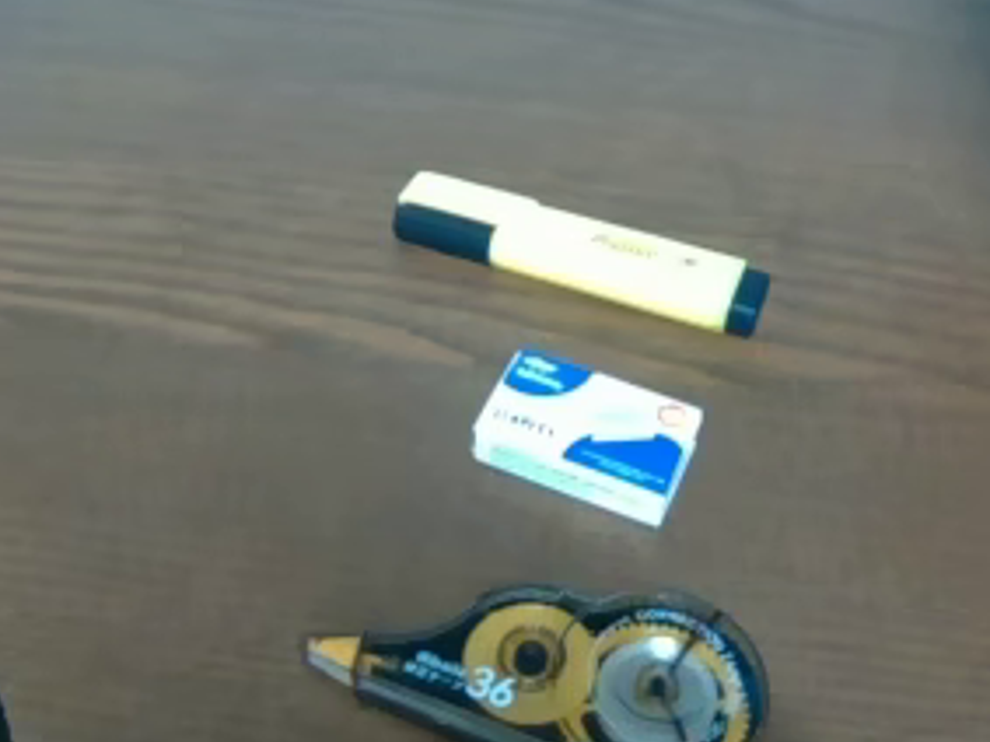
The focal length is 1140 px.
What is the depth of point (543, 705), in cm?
23.8
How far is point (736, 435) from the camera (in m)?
0.310
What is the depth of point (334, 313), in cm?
33.8
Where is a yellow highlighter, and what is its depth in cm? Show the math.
Location: (460, 218)
Edges: (397, 199), (760, 304)
Span in pixels = sqrt((760 - 397)^2 + (304 - 199)^2) = 378 px
Physical span ≈ 11.6 cm
Distance from the camera = focal length * physical span / span in pixels = 1140 * 11.6 / 378 = 35.0 cm
